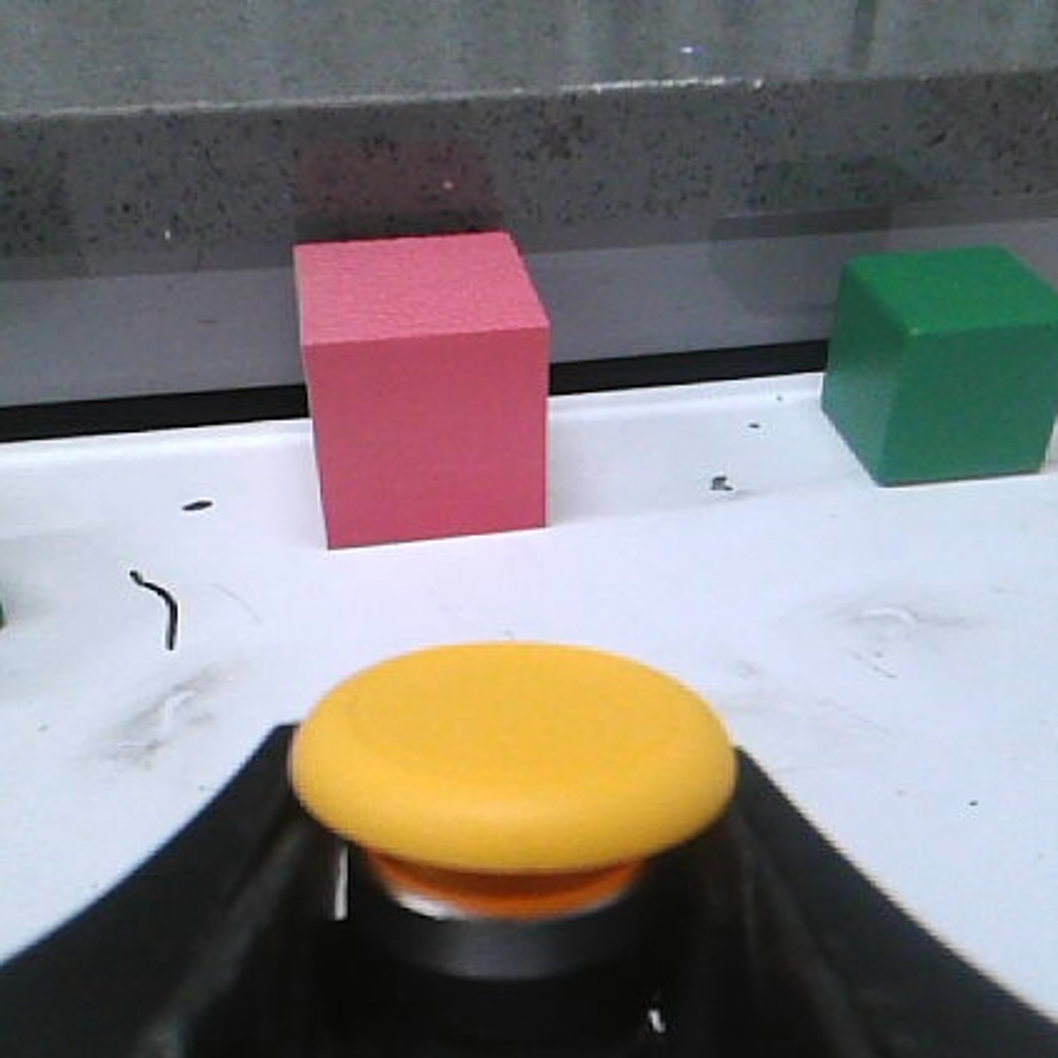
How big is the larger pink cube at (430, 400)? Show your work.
True size ~ 8.1 cm
Edges: (417, 237), (441, 536)
Size in pixels = sqrt((441 - 417)**2 + (536 - 237)**2) = 300 px
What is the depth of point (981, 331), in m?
0.319
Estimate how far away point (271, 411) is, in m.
0.381
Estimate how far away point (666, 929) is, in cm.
10.3
